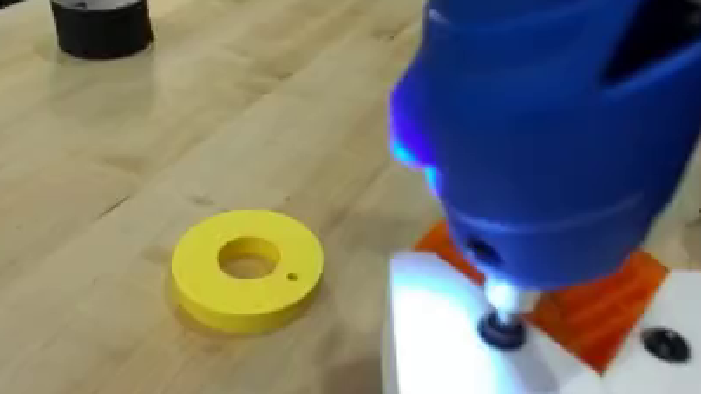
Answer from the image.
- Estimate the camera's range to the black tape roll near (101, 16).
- 55.6 cm.
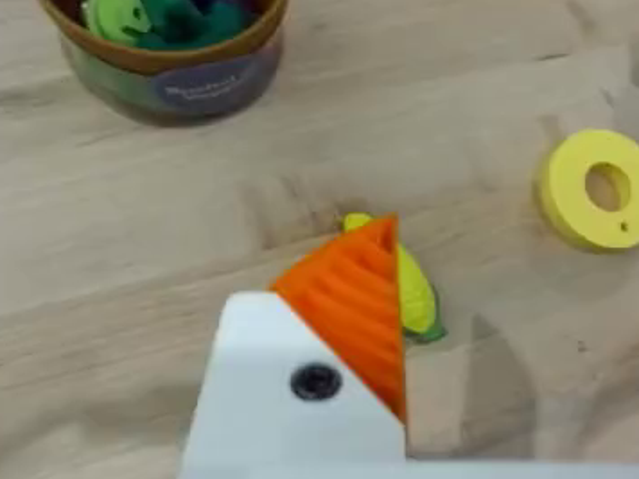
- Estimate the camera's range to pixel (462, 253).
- 44.0 cm.
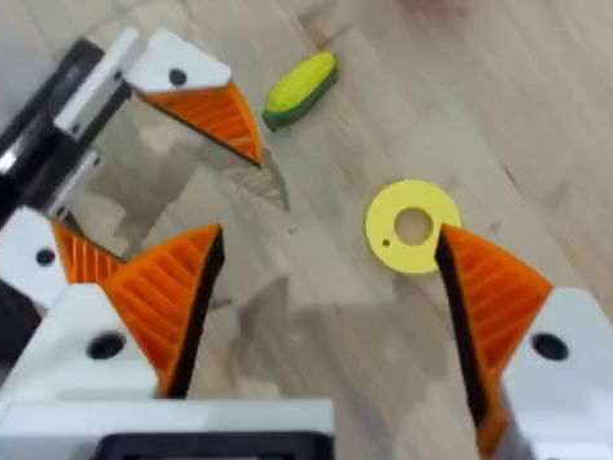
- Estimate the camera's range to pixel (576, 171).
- 44.4 cm.
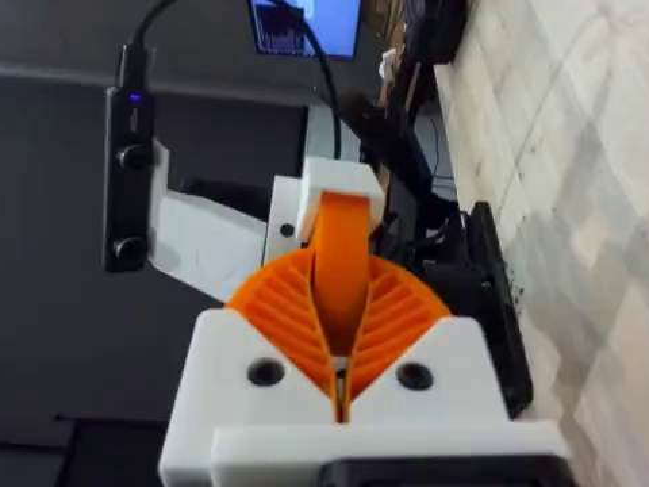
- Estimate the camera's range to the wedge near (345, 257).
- 17.7 cm.
